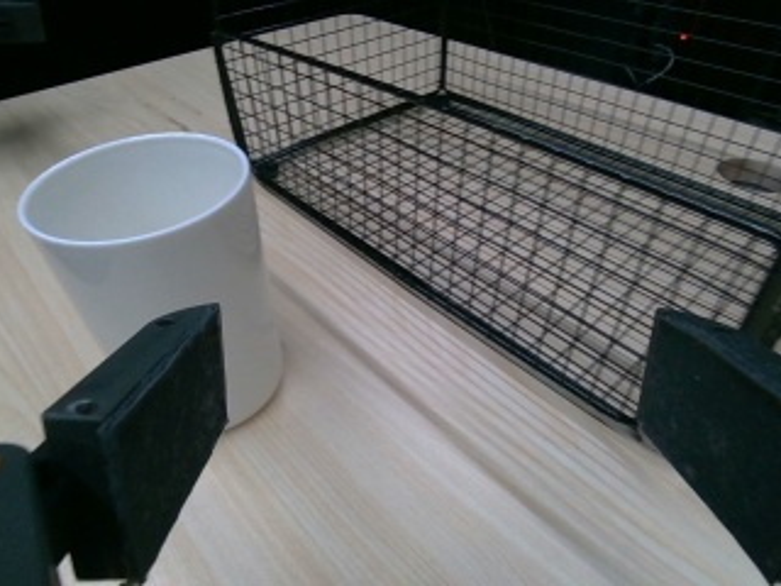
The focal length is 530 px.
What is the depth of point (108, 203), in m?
0.201
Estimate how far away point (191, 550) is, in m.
0.185
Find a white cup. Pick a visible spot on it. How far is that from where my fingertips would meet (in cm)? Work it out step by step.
Where the fingertips would meet: at (421, 323), depth ≈ 11.2 cm
White cup: at (137, 216), depth ≈ 21.0 cm
Ahead = object depth − fingertip depth = 21.0 − 11.2 = 9.8 cm
Right of the fingertips ≈ -10.5 cm
Down from the fingertips ≈ -3.7 cm
Total distance = √(ahead² + right² + down²) = √(9.8² + (-10.5)² + (-3.7)²) = 14.8 cm
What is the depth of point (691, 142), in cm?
40.3
